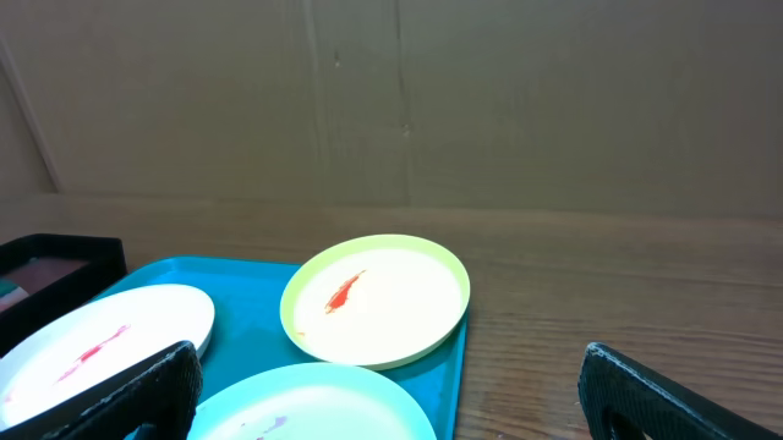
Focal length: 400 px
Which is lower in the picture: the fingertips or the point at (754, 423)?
the point at (754, 423)
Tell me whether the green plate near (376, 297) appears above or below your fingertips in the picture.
above
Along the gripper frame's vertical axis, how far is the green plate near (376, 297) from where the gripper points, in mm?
down: 174 mm
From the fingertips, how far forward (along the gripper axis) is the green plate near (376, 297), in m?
approximately 0.268 m
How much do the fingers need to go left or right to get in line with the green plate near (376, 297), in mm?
left: 14 mm
